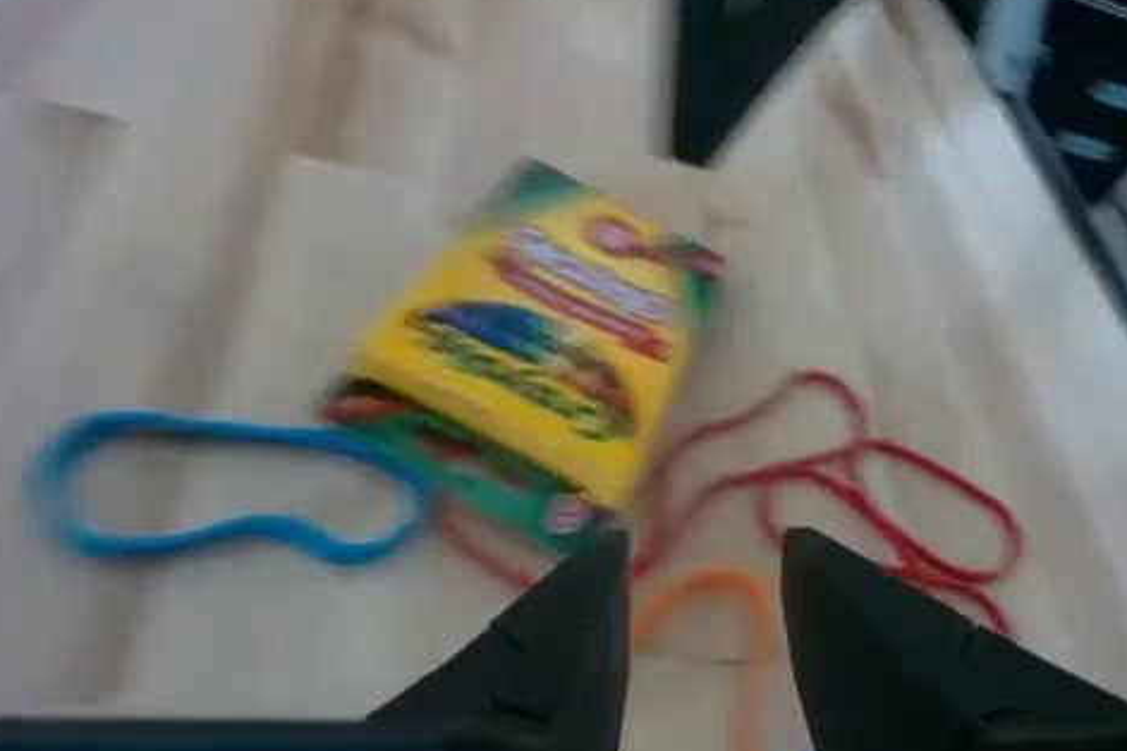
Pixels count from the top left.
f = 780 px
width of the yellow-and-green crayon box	7.0 centimeters
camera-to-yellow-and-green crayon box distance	19.4 centimeters
